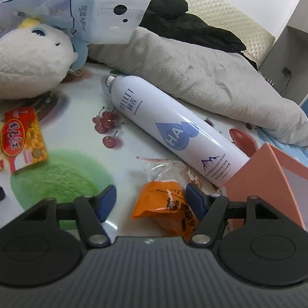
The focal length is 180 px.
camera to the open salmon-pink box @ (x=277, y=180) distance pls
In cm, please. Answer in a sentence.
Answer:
The open salmon-pink box @ (x=277, y=180) is at a depth of 10.1 cm.
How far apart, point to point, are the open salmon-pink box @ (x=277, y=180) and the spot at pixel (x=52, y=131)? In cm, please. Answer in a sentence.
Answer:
In the real scene, the open salmon-pink box @ (x=277, y=180) and the spot at pixel (x=52, y=131) are separated by 23.2 cm, point to point.
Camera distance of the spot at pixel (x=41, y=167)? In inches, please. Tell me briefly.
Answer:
The depth of the spot at pixel (x=41, y=167) is 6.0 in.
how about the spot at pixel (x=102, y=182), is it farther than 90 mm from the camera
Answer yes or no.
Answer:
Yes
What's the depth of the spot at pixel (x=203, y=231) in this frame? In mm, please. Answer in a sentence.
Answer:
From the viewpoint of this photo, the spot at pixel (x=203, y=231) is 63 mm away.
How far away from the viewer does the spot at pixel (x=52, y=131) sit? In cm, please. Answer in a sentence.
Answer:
Measured from the camera, the spot at pixel (x=52, y=131) is 18.7 cm away.
